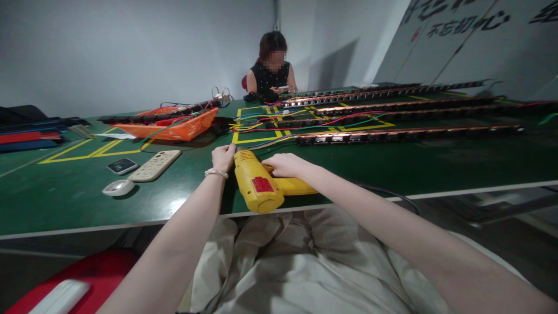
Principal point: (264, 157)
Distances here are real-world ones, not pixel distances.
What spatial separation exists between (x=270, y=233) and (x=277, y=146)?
1.099 ft

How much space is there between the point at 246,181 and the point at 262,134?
368mm

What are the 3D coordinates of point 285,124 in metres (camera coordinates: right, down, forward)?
(0.090, -0.181, 0.587)

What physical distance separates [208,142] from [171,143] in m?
0.162

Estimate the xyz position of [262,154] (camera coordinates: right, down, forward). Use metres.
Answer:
(-0.005, -0.011, 0.442)

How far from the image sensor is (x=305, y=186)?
10.65 inches

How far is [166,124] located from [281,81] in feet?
3.435

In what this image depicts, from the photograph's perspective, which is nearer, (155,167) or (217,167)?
(217,167)

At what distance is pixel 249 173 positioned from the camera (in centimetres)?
28.2

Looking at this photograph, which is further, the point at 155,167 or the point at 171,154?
the point at 171,154

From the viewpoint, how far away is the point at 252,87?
1.216m

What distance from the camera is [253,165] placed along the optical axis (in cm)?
30.7

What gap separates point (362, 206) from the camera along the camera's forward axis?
198 mm

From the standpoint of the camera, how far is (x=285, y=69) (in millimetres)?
1151

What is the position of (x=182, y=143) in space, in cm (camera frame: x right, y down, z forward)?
(-33.1, -7.5, 56.9)

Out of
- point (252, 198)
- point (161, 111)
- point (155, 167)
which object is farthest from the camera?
point (161, 111)

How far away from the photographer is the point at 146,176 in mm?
392

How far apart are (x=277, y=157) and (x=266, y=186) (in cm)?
10.0

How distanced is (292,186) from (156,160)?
1.478 ft

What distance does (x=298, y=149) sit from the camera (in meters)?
0.448

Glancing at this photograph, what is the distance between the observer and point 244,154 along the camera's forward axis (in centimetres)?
35.0

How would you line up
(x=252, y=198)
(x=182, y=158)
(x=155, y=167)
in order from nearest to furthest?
(x=252, y=198), (x=155, y=167), (x=182, y=158)
